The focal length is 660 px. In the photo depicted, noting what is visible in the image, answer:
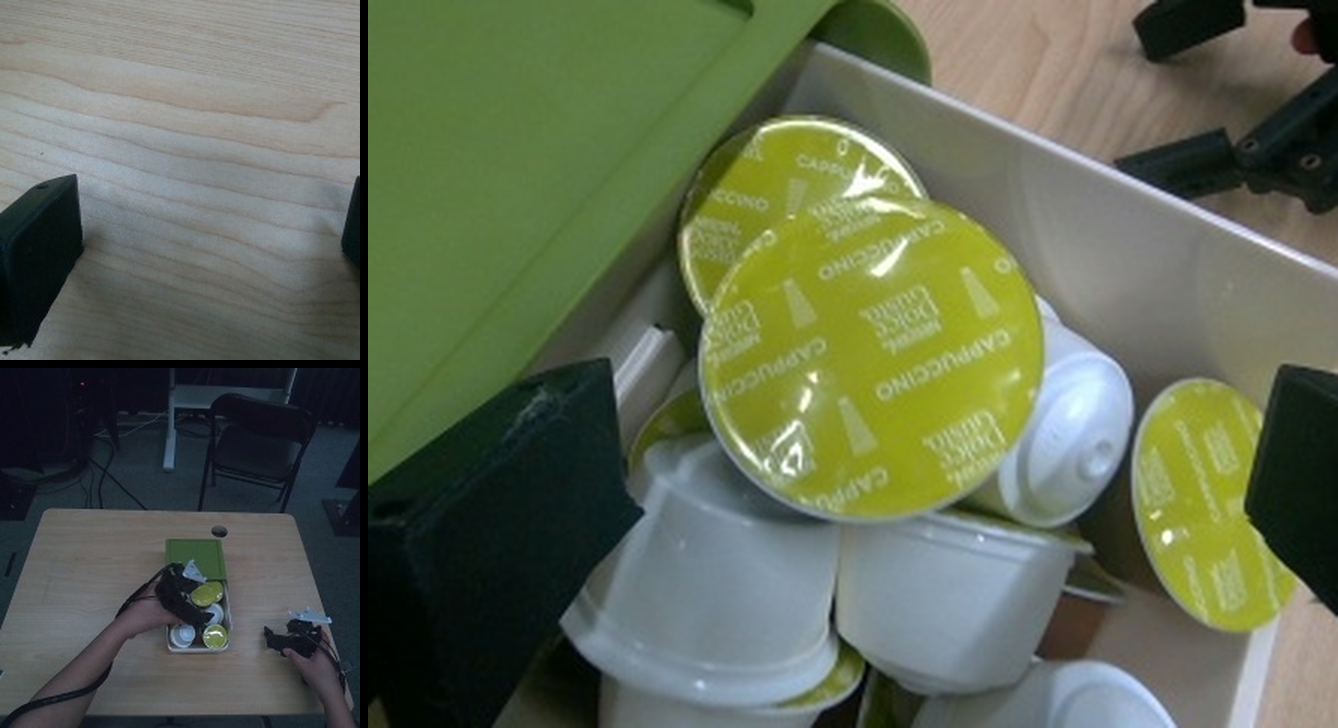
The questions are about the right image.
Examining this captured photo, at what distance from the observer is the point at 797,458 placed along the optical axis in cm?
9.7

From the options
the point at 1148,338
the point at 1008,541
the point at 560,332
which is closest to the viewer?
the point at 560,332

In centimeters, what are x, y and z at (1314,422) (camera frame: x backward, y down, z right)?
(-7.4, 0.7, 5.4)

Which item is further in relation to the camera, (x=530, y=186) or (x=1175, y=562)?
(x=1175, y=562)

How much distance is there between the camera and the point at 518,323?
89 mm

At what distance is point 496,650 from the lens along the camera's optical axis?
2.55 inches

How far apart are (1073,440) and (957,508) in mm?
25

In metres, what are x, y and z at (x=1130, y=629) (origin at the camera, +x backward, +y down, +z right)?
(-0.154, 0.063, 0.066)

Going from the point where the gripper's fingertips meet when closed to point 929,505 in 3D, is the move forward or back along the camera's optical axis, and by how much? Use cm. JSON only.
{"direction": "back", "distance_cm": 2.0}

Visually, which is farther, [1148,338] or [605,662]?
[1148,338]

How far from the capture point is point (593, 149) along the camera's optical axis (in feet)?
0.341

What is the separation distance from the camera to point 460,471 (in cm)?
6.1

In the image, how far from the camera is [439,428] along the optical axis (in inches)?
3.17

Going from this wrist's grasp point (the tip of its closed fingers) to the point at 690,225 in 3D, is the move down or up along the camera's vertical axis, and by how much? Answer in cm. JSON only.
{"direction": "up", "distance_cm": 3.5}

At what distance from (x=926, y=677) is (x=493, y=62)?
5.05 inches

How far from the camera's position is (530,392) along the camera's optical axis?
7.6 centimetres

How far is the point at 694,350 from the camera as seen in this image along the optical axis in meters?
0.149

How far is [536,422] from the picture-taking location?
7.0 cm

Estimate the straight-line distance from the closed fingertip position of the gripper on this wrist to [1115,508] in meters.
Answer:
0.054

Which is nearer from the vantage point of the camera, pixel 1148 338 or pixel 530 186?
pixel 530 186

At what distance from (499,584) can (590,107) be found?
7.7cm

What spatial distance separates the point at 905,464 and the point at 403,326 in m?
0.071

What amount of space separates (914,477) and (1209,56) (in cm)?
29.7

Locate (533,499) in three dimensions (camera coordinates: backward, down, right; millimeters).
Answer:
(-69, 14, -33)

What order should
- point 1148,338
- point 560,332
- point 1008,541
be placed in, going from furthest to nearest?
point 1148,338
point 1008,541
point 560,332

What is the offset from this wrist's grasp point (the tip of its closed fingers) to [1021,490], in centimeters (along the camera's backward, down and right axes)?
(-0.8, 1.6, 1.8)

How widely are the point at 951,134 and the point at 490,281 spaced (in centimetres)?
8.5
